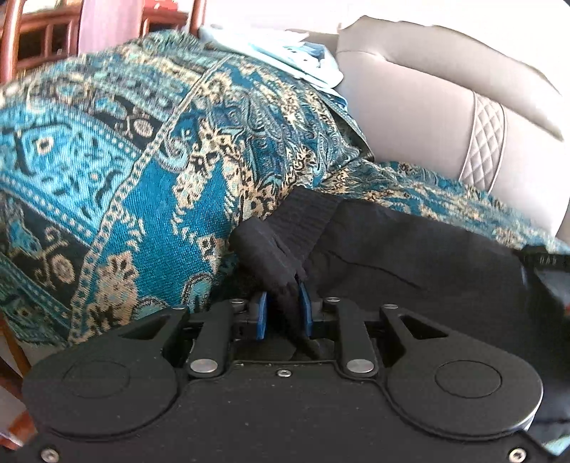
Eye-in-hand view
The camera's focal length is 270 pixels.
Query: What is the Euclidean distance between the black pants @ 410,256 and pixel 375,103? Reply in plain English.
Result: The direct distance between the black pants @ 410,256 and pixel 375,103 works out to 418 millimeters.
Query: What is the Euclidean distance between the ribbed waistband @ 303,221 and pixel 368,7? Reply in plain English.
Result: The direct distance between the ribbed waistband @ 303,221 and pixel 368,7 works out to 605 millimeters.
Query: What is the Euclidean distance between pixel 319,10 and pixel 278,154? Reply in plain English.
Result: The direct distance between pixel 319,10 and pixel 278,154 works out to 756 millimeters.
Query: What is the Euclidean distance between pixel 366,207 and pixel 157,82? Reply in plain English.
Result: The direct distance between pixel 366,207 and pixel 157,82 works out to 210 millimeters.
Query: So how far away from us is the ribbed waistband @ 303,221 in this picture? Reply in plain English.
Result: The distance between the lens and the ribbed waistband @ 303,221 is 211 millimeters.
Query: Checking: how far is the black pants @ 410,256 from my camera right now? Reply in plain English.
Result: The black pants @ 410,256 sits 204 millimeters from the camera.
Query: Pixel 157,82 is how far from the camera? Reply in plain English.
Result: The camera sees pixel 157,82 at a depth of 179 millimeters.
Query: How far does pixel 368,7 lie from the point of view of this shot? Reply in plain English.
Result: Pixel 368,7 appears at a camera distance of 456 millimeters.
